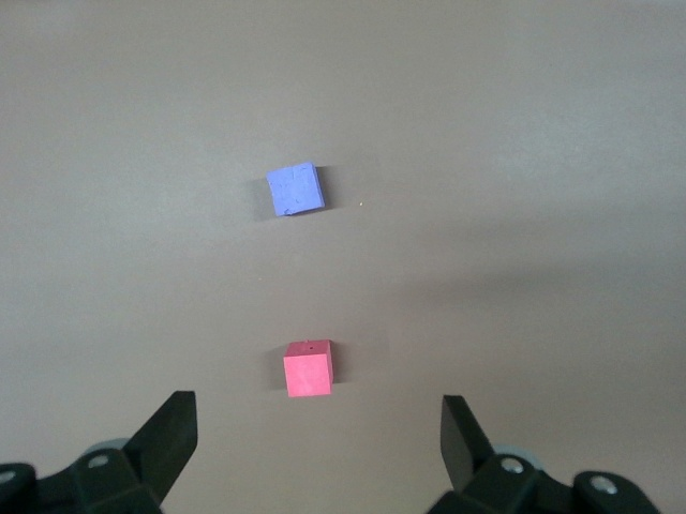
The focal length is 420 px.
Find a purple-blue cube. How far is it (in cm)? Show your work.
Position in the image: (294, 184)
Endpoints: (273, 194), (318, 183)
Size in the image = √((318 − 273)² + (194 − 183)²) = 46 px
Real size ≈ 6.2 cm
Depth = focal length × real size / size in the image = 420 × 6.2 / 46 = 56.6 cm
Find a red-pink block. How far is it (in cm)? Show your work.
Position in the image: (308, 366)
Endpoints: (306, 340), (310, 395)
Size in the image = √((310 − 306)² + (395 − 340)²) = 55 px
Real size ≈ 7.7 cm
Depth = focal length × real size / size in the image = 420 × 7.7 / 55 = 58.8 cm
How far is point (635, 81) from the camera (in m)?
0.567
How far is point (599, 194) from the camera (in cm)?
58.8
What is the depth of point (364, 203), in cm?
59.7
